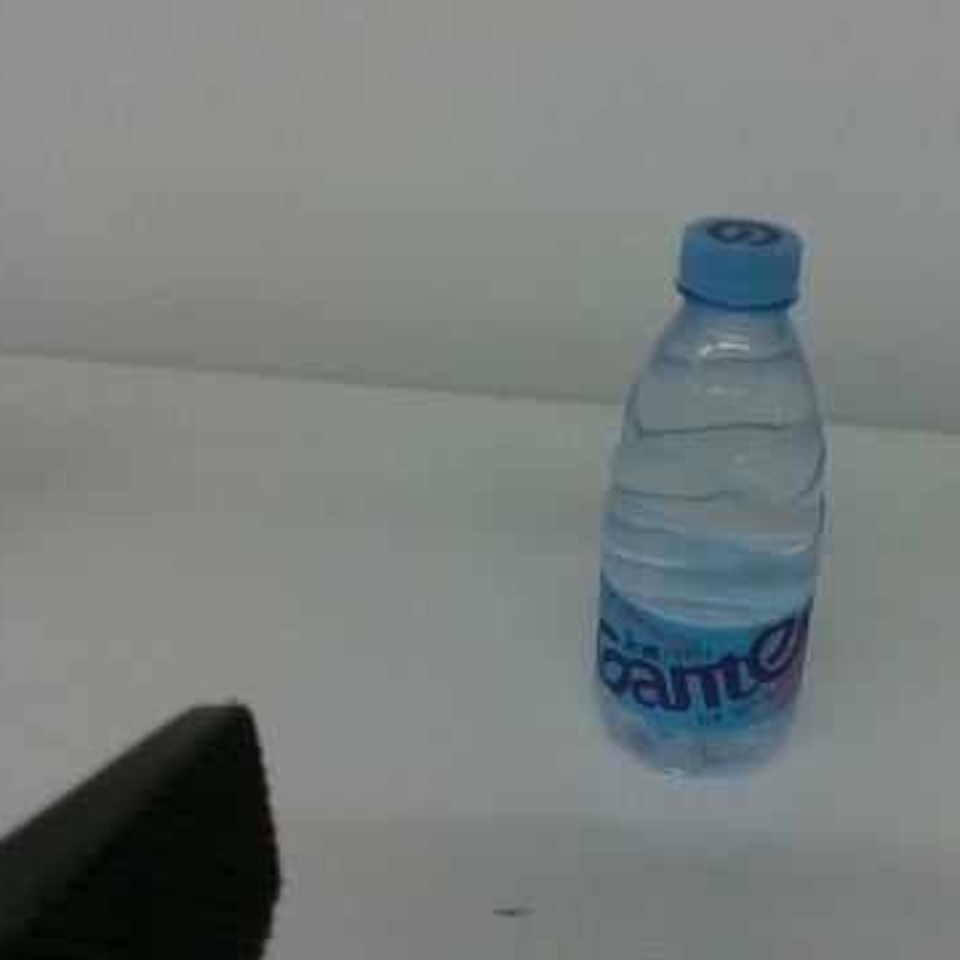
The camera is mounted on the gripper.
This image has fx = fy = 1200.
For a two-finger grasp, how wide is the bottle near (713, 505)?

Approximately 6.0 cm.

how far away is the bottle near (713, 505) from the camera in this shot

Approximately 32.9 cm.

